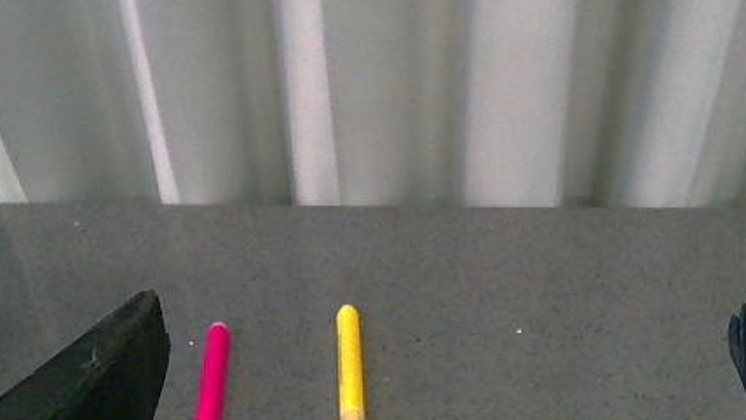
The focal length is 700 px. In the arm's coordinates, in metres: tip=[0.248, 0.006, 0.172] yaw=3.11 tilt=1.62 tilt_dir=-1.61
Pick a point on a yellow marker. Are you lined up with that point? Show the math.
Yellow marker: pixel (352, 405)
Going straight down, the gripper lands: below the picture
Error right in the picture ≈ -0.033 m
Error up in the picture ≈ 0.240 m
Picture right, in the arm's axes = (cos(yaw), sin(yaw)) = (cos(3.11), sin(3.11)) = (-1.000, 0.032)
Picture up, in the arm's axes = (-sin(yaw), cos(yaw)) = (-0.032, -1.000)
Move = error right · picture right + error up · picture up = -0.033 · (-1.000, 0.032) + 0.240 · (-0.032, -1.000) = (0.025, -0.241) m
Goal = tip + move = (0.248, 0.006) + (0.025, -0.241) = (0.273, -0.235) m
Distance to move = √(0.025² + (-0.241)²) = 0.242 m
Lined up (within 0.02 m)? 0.242 ≥ 0.02, so no
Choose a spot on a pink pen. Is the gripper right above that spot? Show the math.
Pink pen: pixel (217, 347)
Going straight down, the gripper lands: below the picture
Error right in the picture ≈ -0.128 m
Error up in the picture ≈ 0.289 m
Picture right, in the arm's axes = (cos(yaw), sin(yaw)) = (cos(3.11), sin(3.11)) = (-1.000, 0.032)
Picture up, in the arm's axes = (-sin(yaw), cos(yaw)) = (-0.032, -1.000)
Move = error right · picture right + error up · picture up = -0.128 · (-1.000, 0.032) + 0.289 · (-0.032, -1.000) = (0.119, -0.293) m
Goal = tip + move = (0.248, 0.006) + (0.119, -0.293) = (0.367, -0.287) m
Distance to move = √(0.119² + (-0.293)²) = 0.316 m
Lined up (within 0.02 m)? 0.316 ≥ 0.02, so no
